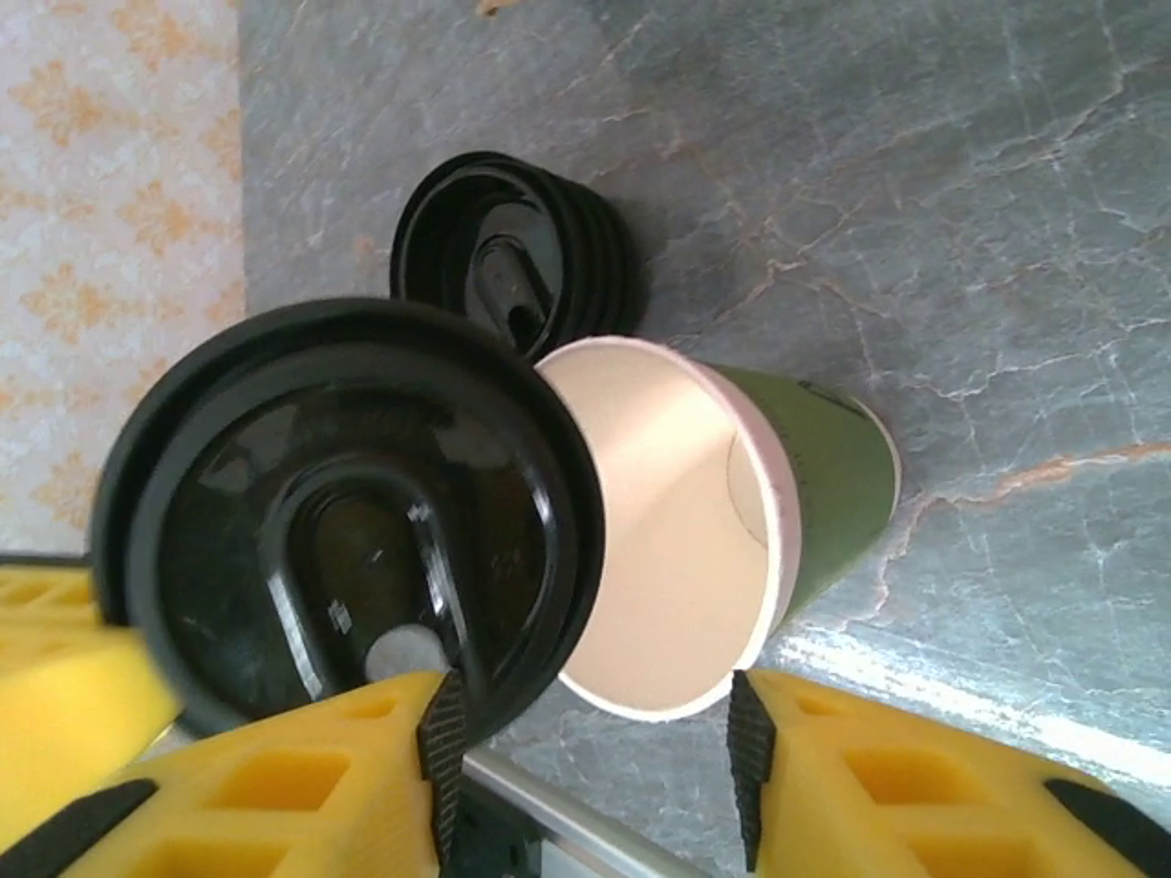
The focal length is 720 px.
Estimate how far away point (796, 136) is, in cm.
24.3
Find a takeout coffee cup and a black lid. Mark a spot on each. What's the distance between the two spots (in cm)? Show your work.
Takeout coffee cup: pixel (771, 516), depth ≈ 13.8 cm
Black lid: pixel (352, 485), depth ≈ 11.8 cm
Difference across the image ≈ 7.5 cm
Depth difference = 13.8 - 11.8 = 2.0 cm
Straight-line distance = sqrt(difference across the image^2 + depth difference^2) = sqrt(7.5^2 + 2.0^2) = 7.8 cm
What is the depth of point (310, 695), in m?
0.11
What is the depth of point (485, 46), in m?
0.34
